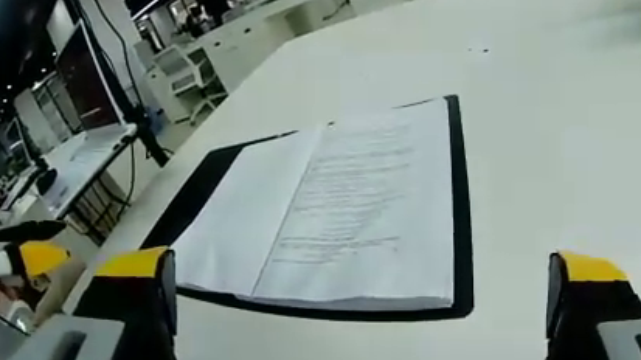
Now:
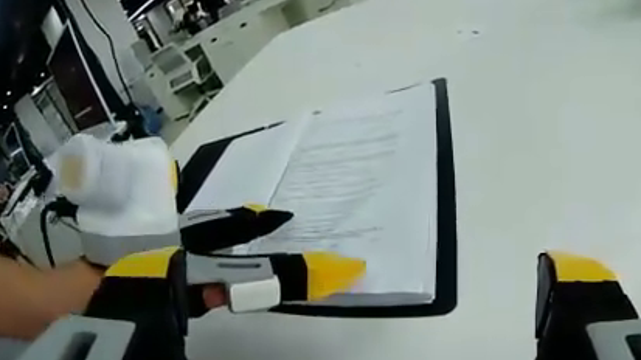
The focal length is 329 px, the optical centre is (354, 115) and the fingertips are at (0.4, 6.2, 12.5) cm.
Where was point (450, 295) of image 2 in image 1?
[468, 300]
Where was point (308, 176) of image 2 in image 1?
[325, 186]
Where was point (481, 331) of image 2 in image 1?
[499, 334]
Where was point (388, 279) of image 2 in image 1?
[408, 285]
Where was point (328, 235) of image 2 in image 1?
[348, 243]
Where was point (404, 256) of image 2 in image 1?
[423, 264]
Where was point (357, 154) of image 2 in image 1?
[374, 166]
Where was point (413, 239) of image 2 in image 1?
[432, 248]
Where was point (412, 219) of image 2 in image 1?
[430, 229]
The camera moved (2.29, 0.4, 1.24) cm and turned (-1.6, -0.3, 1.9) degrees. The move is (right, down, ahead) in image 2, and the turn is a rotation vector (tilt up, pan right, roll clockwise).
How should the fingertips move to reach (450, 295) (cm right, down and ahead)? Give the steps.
Same point in image 1: (468, 300)
Lens distortion: too large to triangulate
Estimated depth: about 19.7 cm
Right of the camera: about 6.7 cm
Down from the camera: about 12.6 cm
From the fingertips = (right, down, depth) - fingertips = (6.7, 12.6, 19.7) - (0.4, 6.2, 12.5) = (6.3, 6.4, 7.2) cm
Would the fingertips close on that exact spot? no
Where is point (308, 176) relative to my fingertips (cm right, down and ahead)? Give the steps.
Same point in image 1: (325, 186)
Lens distortion: small
Corrected for the turn = (325, 186) rotated by (1.6, 0.3, -1.9) degrees = (329, 177)
Parallax in x = 329 - 308 = 21 px
Pixels from centre = 329 - 354 = -25 px
Depth = (focal length * move right - pixels from centre * move ahead) / parallax = (329 * 2.29 - (-25) * 1.24) / 21 = (753.41 - (-31)) / 21 = 784.41 / 21 = 37.4 cm
Right of the camera = (x - centre x) * depth / focal length = (308 - 354) * 37.4 / 329 = -5.2 cm
Down from the camera = (y - centre y) * depth / focal length = (176 - 115) * 37.4 / 329 = 6.9 cm
From the fingertips = (right, down, depth) - fingertips = (-5.2, 6.9, 37.4) - (0.4, 6.2, 12.5) = (-5.6, 0.7, 24.9) cm
Would the fingertips close on that exact spot? no
